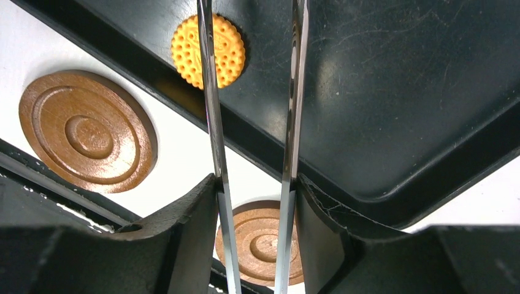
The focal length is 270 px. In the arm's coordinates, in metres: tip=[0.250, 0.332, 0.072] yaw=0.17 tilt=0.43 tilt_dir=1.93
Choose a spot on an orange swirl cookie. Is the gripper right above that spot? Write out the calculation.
Orange swirl cookie: at (230, 51)
Going straight down, the gripper lands at: (263, 134)
Error right in the image ≈ -0.021 m
Error up in the image ≈ 0.061 m
Image right, in the arm's axes = (cos(yaw), sin(yaw)) = (cos(0.17), sin(0.17)) = (0.986, 0.169)
Image up, in the arm's axes = (-sin(yaw), cos(yaw)) = (-0.169, 0.986)
Move = error right * image right + error up * image up = -0.021 * (0.986, 0.169) + 0.061 * (-0.169, 0.986) = (-0.031, 0.057) m
Target = tip + move = (0.250, 0.332) + (-0.031, 0.057) = (0.219, 0.389) m
Length of the move = sqrt((-0.031)^2 + 0.057^2) = 0.065 m
Lined up (within 0.02 m)? 0.065 >= 0.02, so no
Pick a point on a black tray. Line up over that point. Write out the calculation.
Black tray: at (410, 128)
Going straight down, the gripper lands at: (263, 134)
Error right in the image ≈ 0.108 m
Error up in the image ≈ 0.009 m
Image right, in the arm's axes = (cos(yaw), sin(yaw)) = (cos(0.17), sin(0.17)) = (0.986, 0.169)
Image up, in the arm's axes = (-sin(yaw), cos(yaw)) = (-0.169, 0.986)
Move = error right * image right + error up * image up = 0.108 * (0.986, 0.169) + 0.009 * (-0.169, 0.986) = (0.105, 0.027) m
Target = tip + move = (0.250, 0.332) + (0.105, 0.027) = (0.355, 0.359) m
Length of the move = sqrt(0.105^2 + 0.027^2) = 0.108 m
Already lined up (within 0.02 m)? 0.108 >= 0.02, so no
